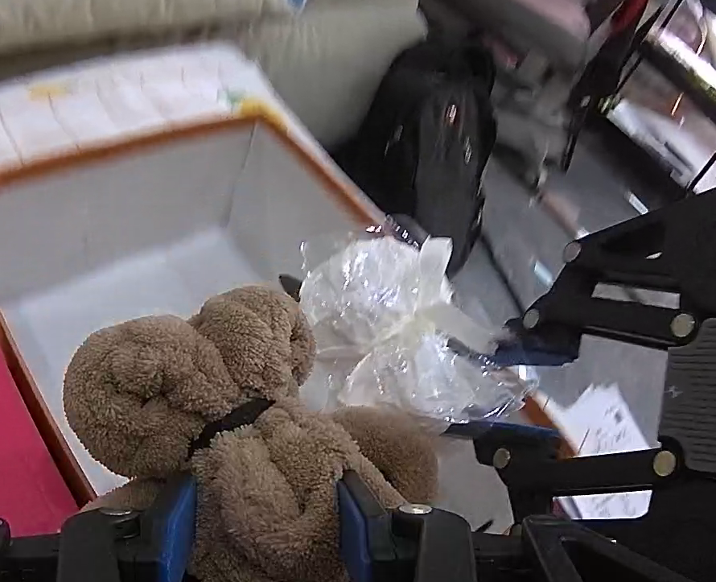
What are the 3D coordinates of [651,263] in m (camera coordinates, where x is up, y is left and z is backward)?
(0.010, -0.090, -0.168)

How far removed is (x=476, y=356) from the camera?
0.708 feet

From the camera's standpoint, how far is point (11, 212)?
0.29m

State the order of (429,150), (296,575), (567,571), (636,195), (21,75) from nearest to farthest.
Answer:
(567,571), (296,575), (21,75), (429,150), (636,195)

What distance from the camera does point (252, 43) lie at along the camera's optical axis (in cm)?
73.2

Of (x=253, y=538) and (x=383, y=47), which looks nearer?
(x=253, y=538)

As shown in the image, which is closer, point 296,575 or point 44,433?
point 296,575

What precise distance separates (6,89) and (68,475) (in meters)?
0.43

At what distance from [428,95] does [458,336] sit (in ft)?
2.43

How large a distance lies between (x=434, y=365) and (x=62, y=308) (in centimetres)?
26.0

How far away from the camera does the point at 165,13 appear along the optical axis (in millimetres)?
571

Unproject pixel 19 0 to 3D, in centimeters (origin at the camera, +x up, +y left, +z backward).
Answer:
(28.1, 30.1, -44.7)

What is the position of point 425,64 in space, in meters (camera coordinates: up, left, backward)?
(0.373, -0.119, -0.943)

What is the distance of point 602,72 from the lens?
4.623ft

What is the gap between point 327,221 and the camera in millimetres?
374

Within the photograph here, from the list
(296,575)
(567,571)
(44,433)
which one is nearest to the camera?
(567,571)

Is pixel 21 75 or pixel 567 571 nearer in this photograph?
pixel 567 571

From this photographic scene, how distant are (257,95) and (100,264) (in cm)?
30.9

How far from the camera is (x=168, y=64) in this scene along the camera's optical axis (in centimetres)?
57.4

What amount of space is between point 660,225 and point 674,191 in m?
1.85

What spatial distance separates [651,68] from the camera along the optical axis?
1610mm

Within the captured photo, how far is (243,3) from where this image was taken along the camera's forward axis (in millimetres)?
639

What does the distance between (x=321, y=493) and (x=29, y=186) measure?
0.25 m
